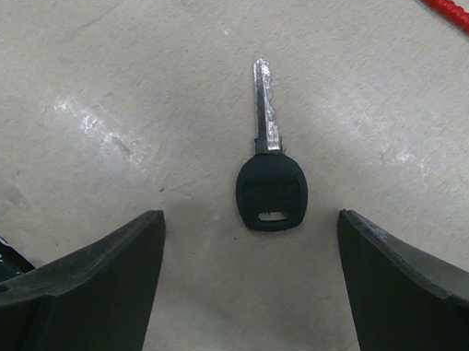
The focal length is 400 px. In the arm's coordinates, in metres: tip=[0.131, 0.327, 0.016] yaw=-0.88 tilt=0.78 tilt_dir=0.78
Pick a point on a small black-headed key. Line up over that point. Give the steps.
Small black-headed key: at (270, 181)
Going straight down, the gripper lands at: (249, 223)
Gap right in the picture ≈ 0.008 m
Gap up in the picture ≈ 0.016 m
Picture right, in the arm's axes = (cos(yaw), sin(yaw)) = (cos(-0.88), sin(-0.88)) = (0.637, -0.771)
Picture up, in the arm's axes = (-sin(yaw), cos(yaw)) = (0.771, 0.637)
Move = gap right × picture right + gap up × picture up = 0.008 × (0.637, -0.771) + 0.016 × (0.771, 0.637) = (0.017, 0.004) m
Goal = tip + move = (0.131, 0.327) + (0.017, 0.004) = (0.148, 0.331) m
Length of the move = √(0.017² + 0.004²) = 0.017 m
Lined up before the move (within 0.02 m)? 0.017 < 0.02, so yes
